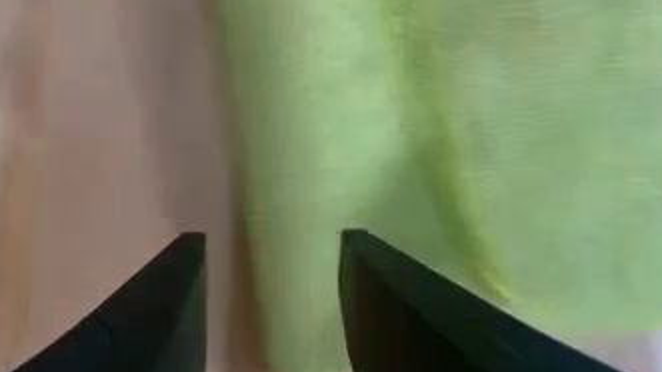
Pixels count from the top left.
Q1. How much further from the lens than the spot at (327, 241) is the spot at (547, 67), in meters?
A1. 0.025 meters

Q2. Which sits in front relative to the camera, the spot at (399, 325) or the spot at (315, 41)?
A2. The spot at (399, 325)

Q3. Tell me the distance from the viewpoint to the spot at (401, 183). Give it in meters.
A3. 0.171 meters

